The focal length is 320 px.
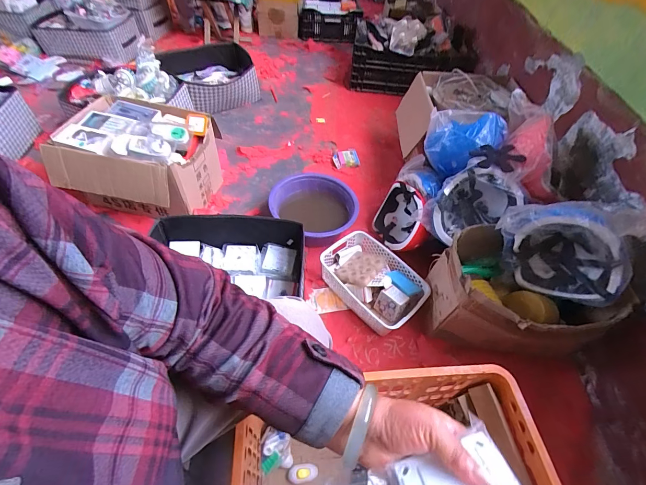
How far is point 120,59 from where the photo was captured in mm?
1893

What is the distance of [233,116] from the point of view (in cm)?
163.5

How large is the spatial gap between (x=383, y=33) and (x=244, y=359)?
1939 mm

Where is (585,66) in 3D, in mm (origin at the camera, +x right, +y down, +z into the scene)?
(749, -504, 920)

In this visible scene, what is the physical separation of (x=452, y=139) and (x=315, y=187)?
47.8 centimetres

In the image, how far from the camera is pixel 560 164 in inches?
38.25

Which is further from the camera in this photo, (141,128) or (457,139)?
(141,128)

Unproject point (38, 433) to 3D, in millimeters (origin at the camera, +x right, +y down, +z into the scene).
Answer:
(-158, 106, 178)

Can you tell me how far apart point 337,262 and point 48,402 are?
845mm

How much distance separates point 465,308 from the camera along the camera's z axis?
716mm

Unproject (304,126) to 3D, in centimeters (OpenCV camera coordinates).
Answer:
(-8.8, -56.4, 156.9)

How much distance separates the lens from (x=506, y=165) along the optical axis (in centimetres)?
82.0

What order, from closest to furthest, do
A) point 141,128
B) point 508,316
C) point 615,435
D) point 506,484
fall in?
point 506,484 < point 508,316 < point 615,435 < point 141,128

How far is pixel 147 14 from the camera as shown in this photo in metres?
2.16

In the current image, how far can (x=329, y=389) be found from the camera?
30.1cm

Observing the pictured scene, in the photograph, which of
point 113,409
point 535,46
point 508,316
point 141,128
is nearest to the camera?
point 113,409

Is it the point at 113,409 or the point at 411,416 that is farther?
the point at 411,416

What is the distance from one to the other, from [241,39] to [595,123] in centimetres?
226.1

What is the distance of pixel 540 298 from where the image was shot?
768 mm

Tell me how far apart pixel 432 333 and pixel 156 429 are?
74.5cm

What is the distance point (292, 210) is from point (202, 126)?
0.41m

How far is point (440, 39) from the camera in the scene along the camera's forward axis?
5.320ft

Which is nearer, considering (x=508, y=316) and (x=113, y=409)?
(x=113, y=409)
